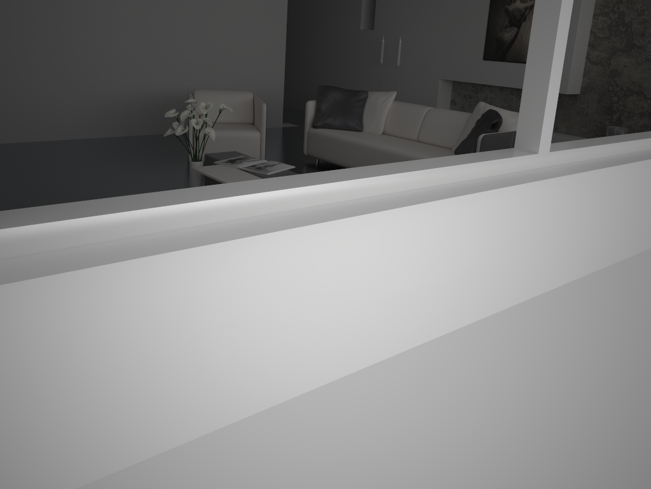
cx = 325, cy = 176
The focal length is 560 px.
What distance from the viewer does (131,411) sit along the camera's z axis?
170 cm

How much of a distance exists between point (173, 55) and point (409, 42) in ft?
10.8

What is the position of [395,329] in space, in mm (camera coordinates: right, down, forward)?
(302, 653, 2405)

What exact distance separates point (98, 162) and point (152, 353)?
4239 mm

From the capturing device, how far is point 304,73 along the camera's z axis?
1011 centimetres

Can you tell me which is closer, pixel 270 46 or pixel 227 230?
pixel 227 230

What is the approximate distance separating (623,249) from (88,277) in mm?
3437

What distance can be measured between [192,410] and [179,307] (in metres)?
0.38

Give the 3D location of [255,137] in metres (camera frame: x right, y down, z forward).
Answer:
(-0.69, -0.40, 5.56)

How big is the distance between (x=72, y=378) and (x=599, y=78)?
6.24 metres

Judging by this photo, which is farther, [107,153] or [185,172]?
[107,153]

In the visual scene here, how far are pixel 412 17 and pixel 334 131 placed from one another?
3.00m

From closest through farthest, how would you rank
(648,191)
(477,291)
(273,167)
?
(477,291)
(648,191)
(273,167)

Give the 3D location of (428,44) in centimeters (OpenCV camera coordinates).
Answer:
(143, -184, 778)

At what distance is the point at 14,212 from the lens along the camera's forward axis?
116cm

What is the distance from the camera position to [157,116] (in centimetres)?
711

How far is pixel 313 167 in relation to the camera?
5.86 m

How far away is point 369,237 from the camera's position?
2174 millimetres

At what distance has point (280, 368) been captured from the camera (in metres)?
2.04

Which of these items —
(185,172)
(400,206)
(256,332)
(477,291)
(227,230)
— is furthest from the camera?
(185,172)

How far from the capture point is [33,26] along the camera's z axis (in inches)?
237

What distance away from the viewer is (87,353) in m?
1.57

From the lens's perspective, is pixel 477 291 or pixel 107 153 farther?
pixel 107 153
